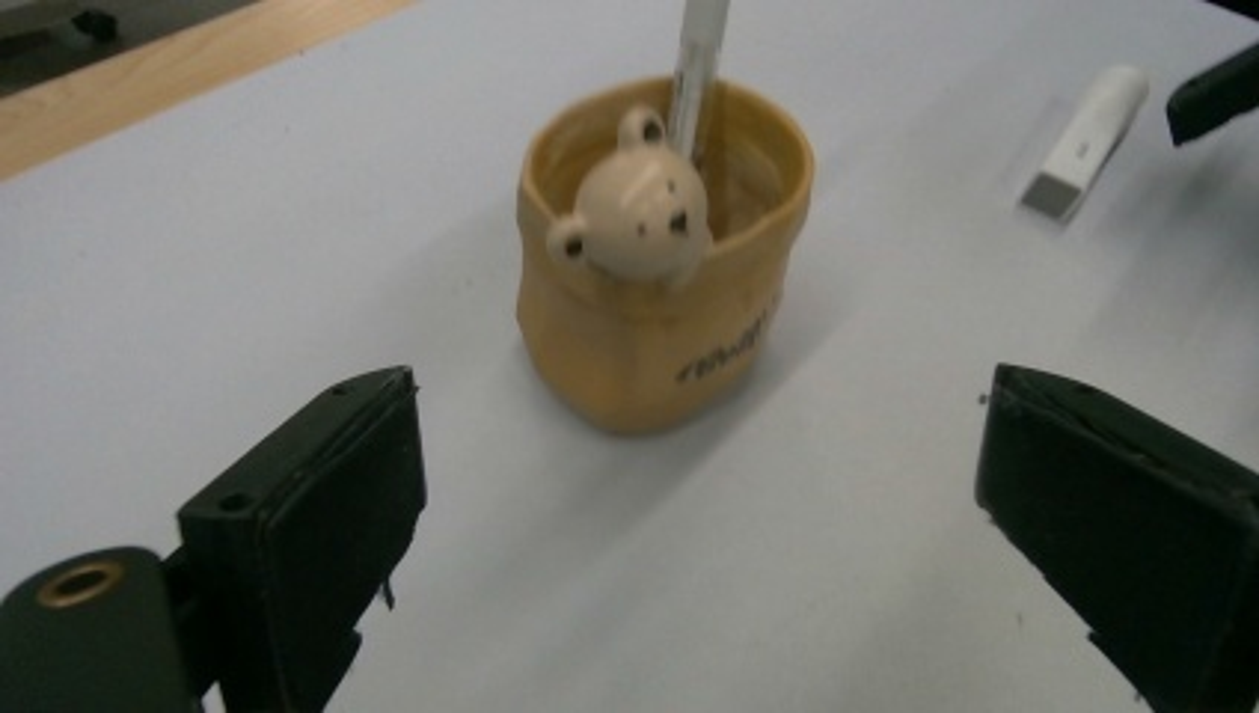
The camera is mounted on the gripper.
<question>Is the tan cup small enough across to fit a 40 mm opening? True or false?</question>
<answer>false</answer>
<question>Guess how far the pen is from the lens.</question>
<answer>Its depth is about 175 mm.</answer>
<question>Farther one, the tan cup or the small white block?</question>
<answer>That would be the small white block.</answer>
